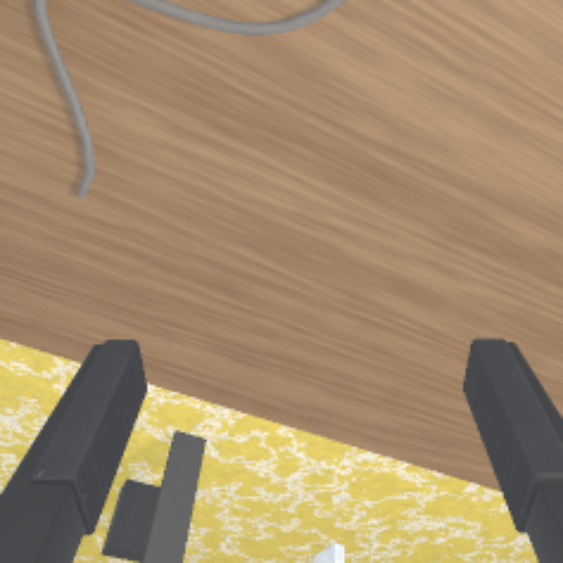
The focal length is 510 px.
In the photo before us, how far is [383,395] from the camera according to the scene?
49.1 cm

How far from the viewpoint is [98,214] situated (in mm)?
365

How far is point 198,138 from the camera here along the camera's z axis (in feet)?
1.04

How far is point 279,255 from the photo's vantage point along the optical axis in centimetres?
37.9

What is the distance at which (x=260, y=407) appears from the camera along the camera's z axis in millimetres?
518

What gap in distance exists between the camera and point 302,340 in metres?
0.44
